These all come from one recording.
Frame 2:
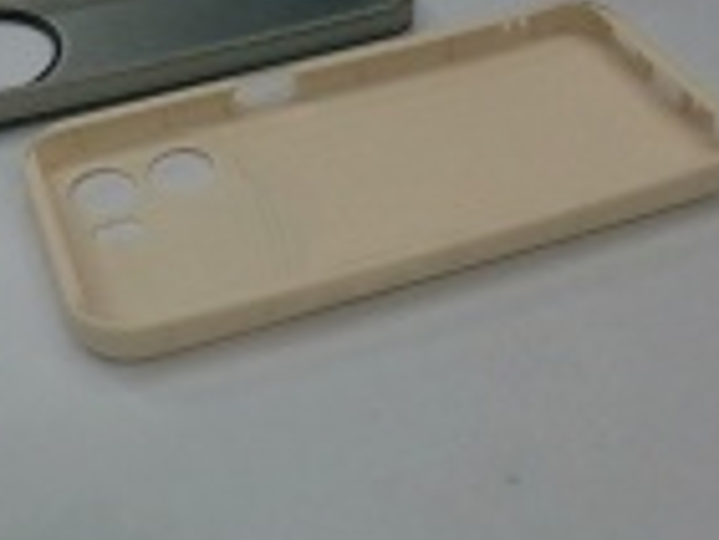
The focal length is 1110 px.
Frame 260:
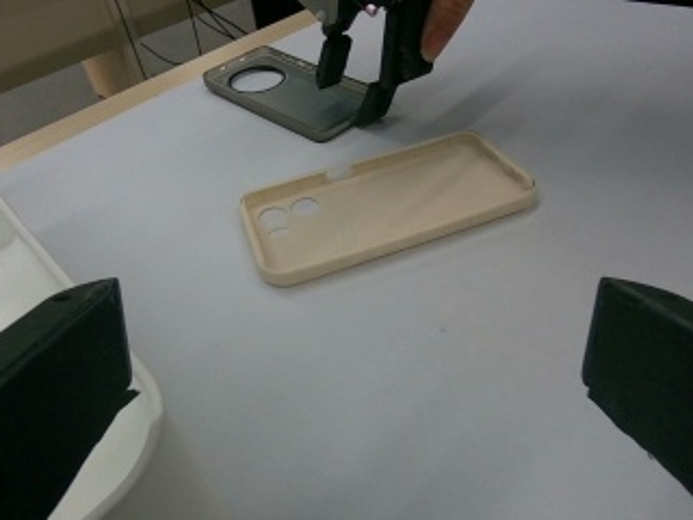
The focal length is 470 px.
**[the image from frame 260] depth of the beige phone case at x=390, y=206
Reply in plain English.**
The beige phone case at x=390, y=206 sits 29.1 cm from the camera.

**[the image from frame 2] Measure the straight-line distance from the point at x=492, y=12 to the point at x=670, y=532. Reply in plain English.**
The vector from the point at x=492, y=12 to the point at x=670, y=532 has a length of 18.5 cm.

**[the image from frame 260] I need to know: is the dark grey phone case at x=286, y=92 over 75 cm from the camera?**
no

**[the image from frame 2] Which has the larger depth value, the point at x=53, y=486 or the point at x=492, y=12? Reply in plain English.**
Of the pair the point at x=53, y=486 and the point at x=492, y=12, the one farther out is the point at x=492, y=12.

